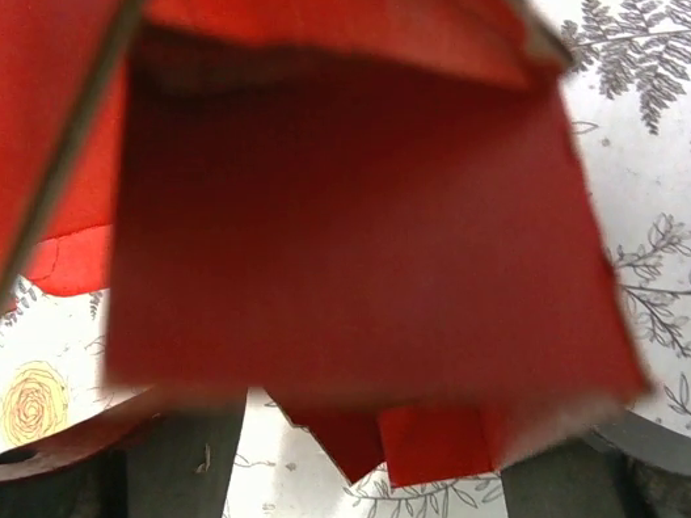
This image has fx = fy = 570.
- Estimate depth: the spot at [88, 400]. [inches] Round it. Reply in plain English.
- 8 inches.
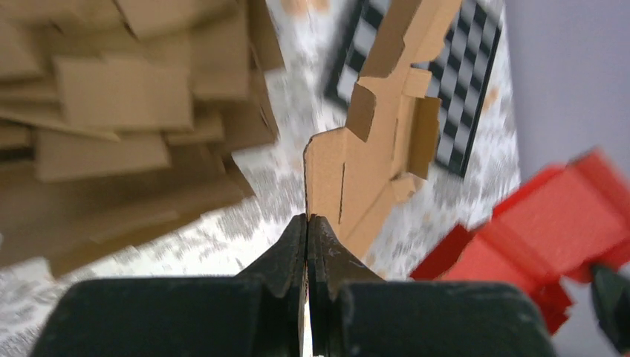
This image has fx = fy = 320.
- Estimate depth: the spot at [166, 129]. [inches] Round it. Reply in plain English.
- 10 inches.
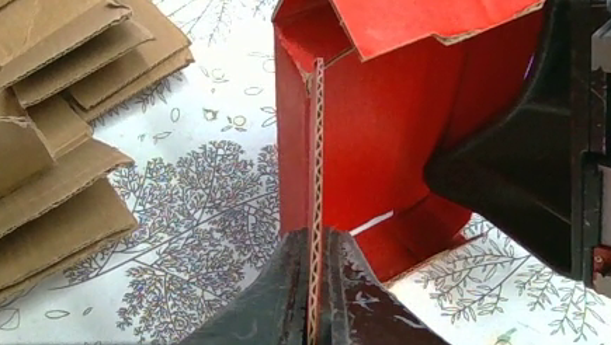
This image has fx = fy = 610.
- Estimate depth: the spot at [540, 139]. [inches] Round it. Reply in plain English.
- 7 inches.
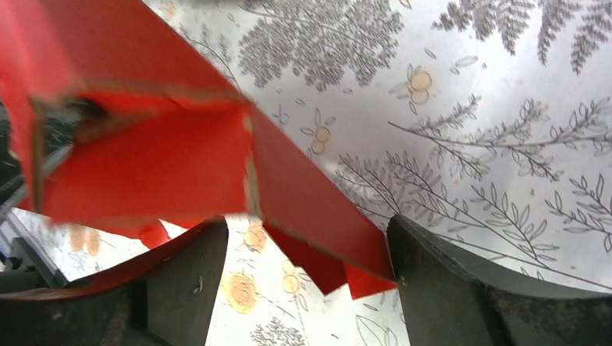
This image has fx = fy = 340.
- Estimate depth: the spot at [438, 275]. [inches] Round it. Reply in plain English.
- 4 inches.
